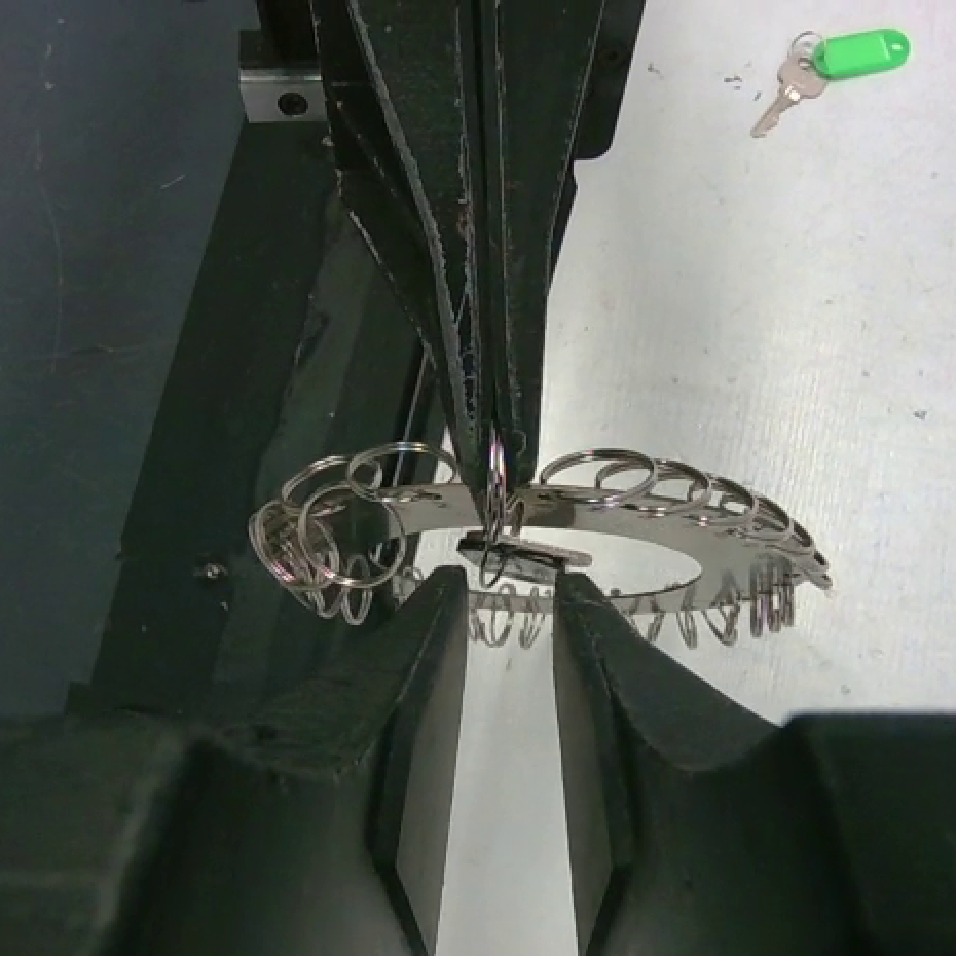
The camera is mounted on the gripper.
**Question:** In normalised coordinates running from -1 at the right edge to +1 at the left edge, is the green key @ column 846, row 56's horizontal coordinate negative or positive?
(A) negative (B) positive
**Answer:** A

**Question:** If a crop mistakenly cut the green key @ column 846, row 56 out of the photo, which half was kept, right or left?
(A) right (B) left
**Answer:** B

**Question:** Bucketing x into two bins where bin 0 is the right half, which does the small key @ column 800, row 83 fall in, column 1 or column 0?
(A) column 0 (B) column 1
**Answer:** A

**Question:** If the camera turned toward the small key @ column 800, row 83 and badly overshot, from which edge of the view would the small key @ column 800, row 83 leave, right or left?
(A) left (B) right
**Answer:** A

